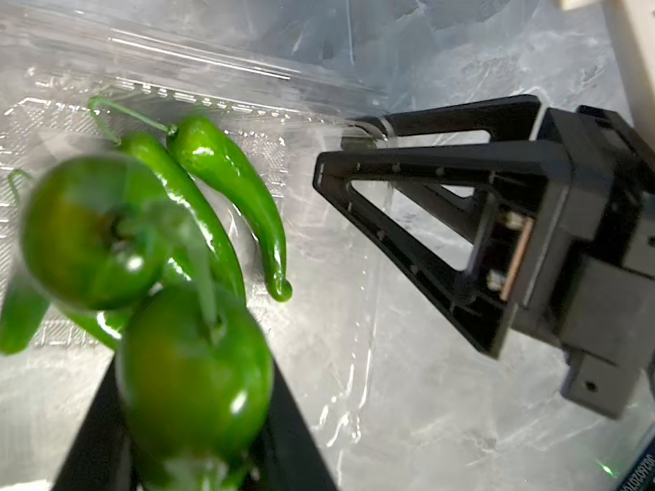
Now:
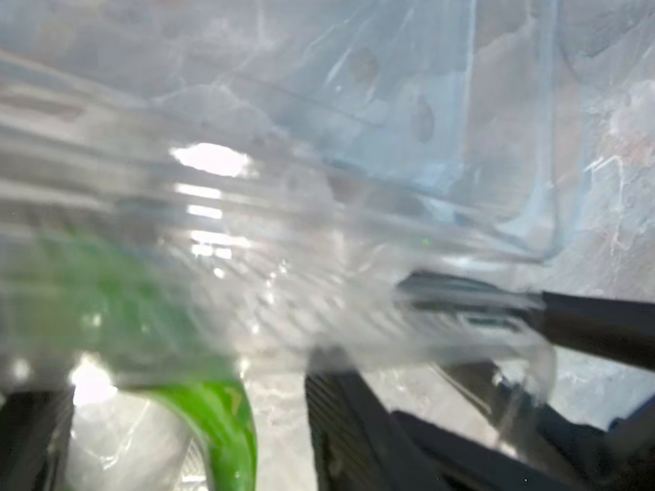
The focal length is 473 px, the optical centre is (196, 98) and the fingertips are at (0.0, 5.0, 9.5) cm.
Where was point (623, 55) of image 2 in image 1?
[511, 16]
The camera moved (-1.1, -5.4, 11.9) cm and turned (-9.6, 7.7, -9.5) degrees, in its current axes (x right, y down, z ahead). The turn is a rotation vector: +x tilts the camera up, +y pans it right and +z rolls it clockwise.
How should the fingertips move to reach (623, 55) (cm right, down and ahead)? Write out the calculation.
Same point in image 1: (511, 16)
Lens distortion: small
Without the rotation = (511, 16) rotated by (9.6, -7.7, 9.5) degrees = (450, -12)
Parallax in x = 450 − 623 = -173 px
Pixels from centre = 450 − 196 = 254 px
Depth = (focal length × move right − pixels from centre × move ahead) ÷ parallax = (473 × (-1.1) − 254 × 11.9) ÷ (-173) = (-520.3 − 3022.6) ÷ (-173) = -3542.9 ÷ (-173) = 20.5 cm
Right of the camera = (x − centre x) × depth ÷ focal length = (623 − 196) × 20.5 ÷ 473 = 18.5 cm
Down from the camera = (y − centre y) × depth ÷ focal length = (55 − 98) × 20.5 ÷ 473 = -1.9 cm
Offset = (right, down, depth) − fingertips = (18.5, -1.9, 20.5) − (0.0, 5.0, 9.5) = (18.5, -6.9, 11.0) cm
Is that point where the fingertips would close? no
